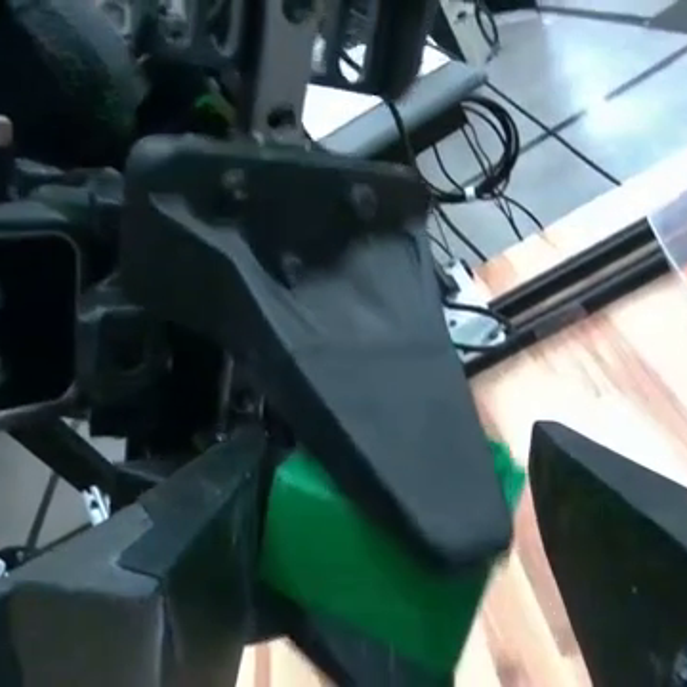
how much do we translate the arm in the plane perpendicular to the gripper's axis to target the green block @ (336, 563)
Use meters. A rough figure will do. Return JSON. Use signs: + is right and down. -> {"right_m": -0.01, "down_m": 0.00}
